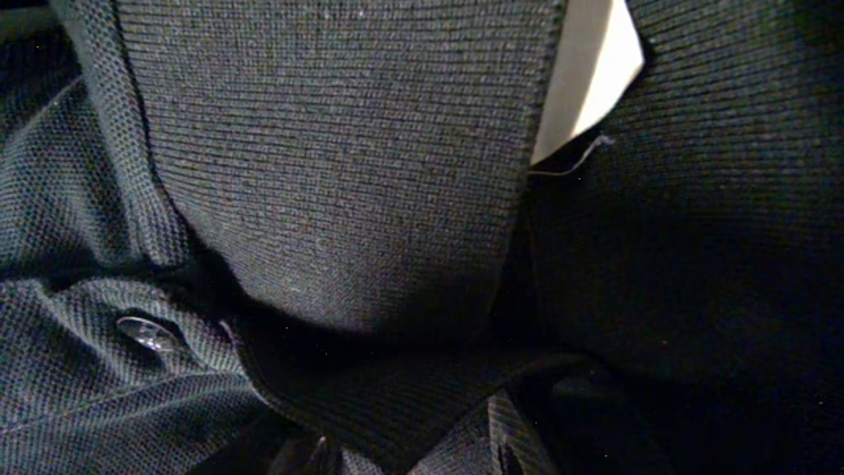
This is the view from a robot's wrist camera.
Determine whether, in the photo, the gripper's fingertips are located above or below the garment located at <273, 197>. below
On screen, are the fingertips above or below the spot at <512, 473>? above
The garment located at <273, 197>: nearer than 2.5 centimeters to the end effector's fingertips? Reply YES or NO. NO
